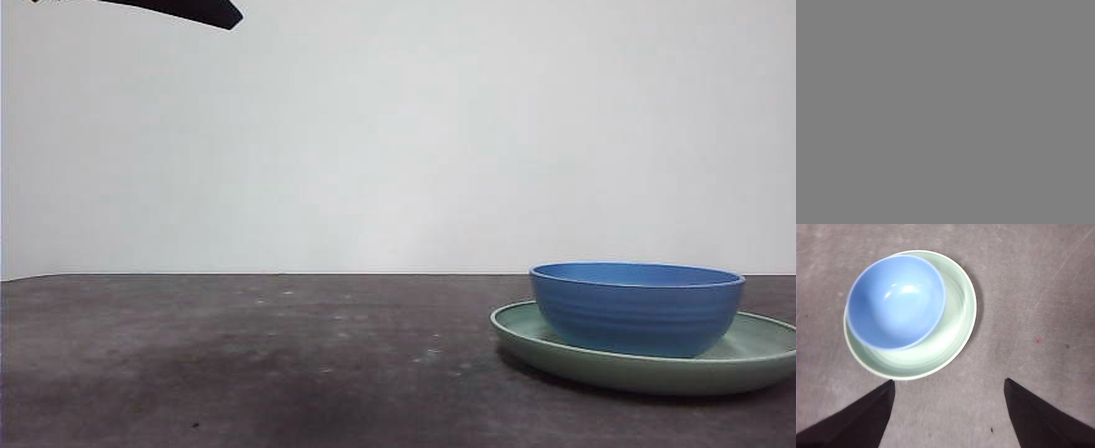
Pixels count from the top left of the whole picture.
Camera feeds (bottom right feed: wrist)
Input: Looking at the image, is the bowl at pixel (896,301) situated on the gripper's left or right?
Output: left
Input: camera to the plate at pixel (950,341) distance pls
(in millimetres) Roughly is fine.
Output: 309 millimetres
Input: Along the approach axis only, how far from the fingertips to the bowl at pixel (896,301) (millimetres)? Roughly is fine.
Output: 239 millimetres
Input: Is the plate at pixel (950,341) within 20 millimetres of the gripper's line of approach?
Output: no
